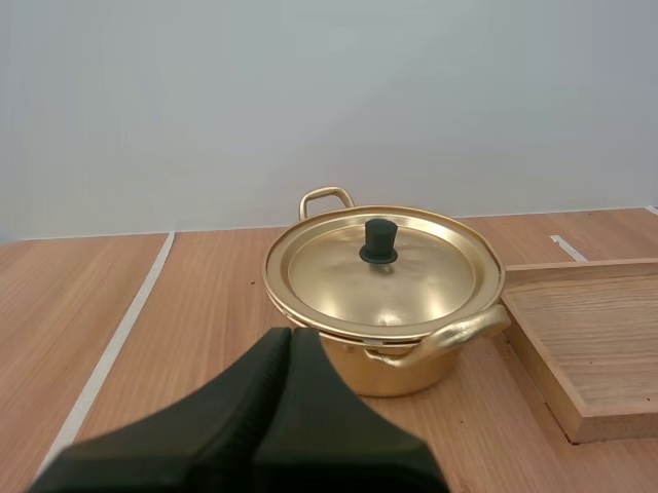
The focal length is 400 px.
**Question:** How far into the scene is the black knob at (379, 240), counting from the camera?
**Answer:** 274 millimeters, roughly.

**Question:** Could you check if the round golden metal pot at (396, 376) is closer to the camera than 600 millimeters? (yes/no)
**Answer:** yes

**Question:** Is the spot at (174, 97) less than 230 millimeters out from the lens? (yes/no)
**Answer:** no

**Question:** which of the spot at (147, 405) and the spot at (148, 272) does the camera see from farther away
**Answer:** It would be the spot at (148, 272).

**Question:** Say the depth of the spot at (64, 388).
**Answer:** 283 millimeters, roughly.

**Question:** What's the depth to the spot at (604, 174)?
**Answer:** That's 494 millimeters.

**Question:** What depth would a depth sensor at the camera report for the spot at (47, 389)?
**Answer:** 282 millimeters from the camera.

